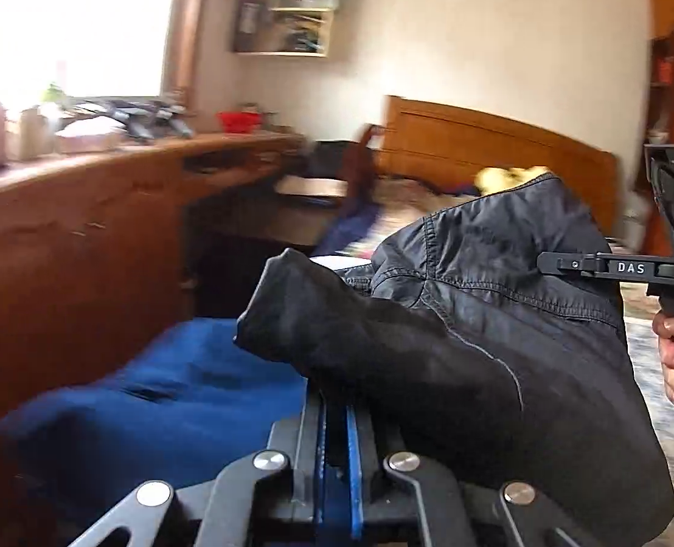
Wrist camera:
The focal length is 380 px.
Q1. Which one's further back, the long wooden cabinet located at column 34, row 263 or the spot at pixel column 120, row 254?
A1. Probably the spot at pixel column 120, row 254.

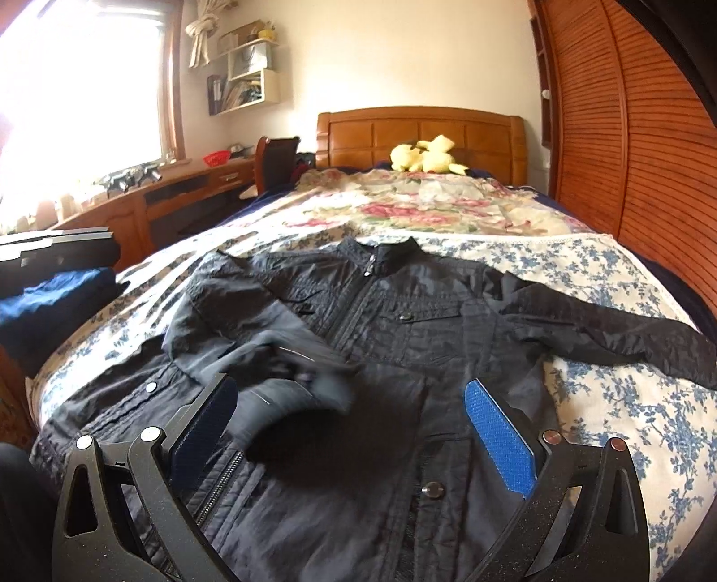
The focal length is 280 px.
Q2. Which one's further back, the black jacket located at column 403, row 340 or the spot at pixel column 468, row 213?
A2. Probably the spot at pixel column 468, row 213.

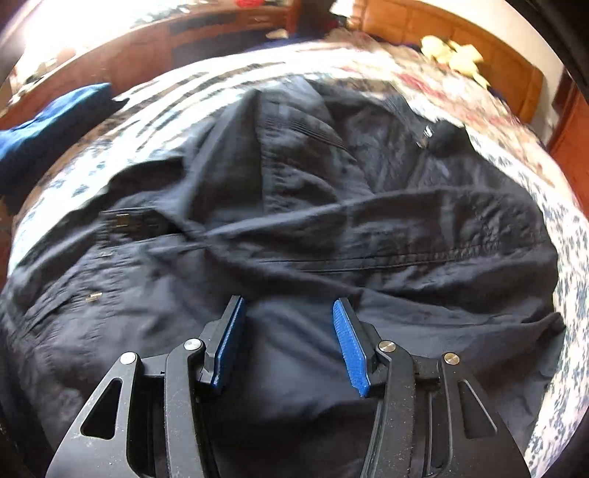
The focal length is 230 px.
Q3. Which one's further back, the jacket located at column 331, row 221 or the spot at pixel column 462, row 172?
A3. Probably the spot at pixel column 462, row 172.

